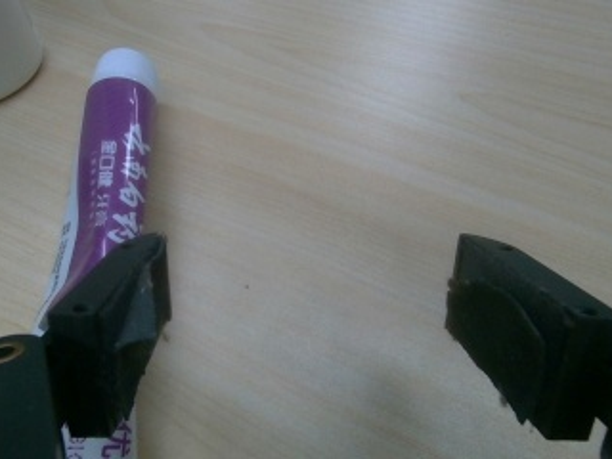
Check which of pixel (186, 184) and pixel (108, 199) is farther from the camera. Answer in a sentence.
I'd go with pixel (186, 184).

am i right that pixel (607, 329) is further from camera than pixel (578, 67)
No

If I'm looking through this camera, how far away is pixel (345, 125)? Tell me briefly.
Around 19.1 cm.

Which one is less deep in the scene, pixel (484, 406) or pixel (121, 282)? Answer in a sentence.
I'd say pixel (121, 282).

